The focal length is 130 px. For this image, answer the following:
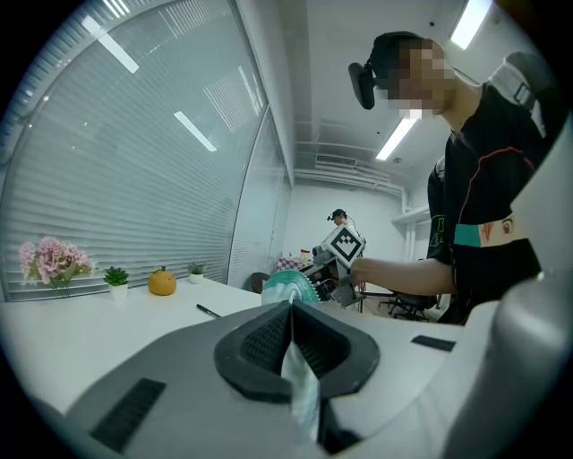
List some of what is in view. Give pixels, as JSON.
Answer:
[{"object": "pouch", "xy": [288, 290]}, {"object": "fabric", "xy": [302, 381]}]

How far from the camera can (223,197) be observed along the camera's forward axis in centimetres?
78.2

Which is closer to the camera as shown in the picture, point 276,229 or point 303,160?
point 276,229

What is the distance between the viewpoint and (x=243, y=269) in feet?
3.90

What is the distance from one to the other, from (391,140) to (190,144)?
2.54 m

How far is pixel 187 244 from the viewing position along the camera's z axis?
55.6 cm

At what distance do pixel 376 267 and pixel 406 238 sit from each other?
3.63 meters

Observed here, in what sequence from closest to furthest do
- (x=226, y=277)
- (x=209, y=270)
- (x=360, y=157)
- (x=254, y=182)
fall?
(x=209, y=270)
(x=226, y=277)
(x=254, y=182)
(x=360, y=157)

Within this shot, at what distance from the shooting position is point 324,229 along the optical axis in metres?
3.15

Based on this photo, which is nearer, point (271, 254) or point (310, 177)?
point (271, 254)

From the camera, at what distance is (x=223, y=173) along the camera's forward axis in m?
0.73

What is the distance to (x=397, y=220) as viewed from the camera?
2814 mm

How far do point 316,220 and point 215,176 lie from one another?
9.001 ft

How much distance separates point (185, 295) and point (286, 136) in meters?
2.31

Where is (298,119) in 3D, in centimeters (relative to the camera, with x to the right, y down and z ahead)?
(20.7, -221.2, 222.3)

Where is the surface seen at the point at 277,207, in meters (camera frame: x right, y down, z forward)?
(-0.171, -0.377, 2.085)

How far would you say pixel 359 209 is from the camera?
317.7 centimetres

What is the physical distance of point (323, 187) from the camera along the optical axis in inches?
130.59
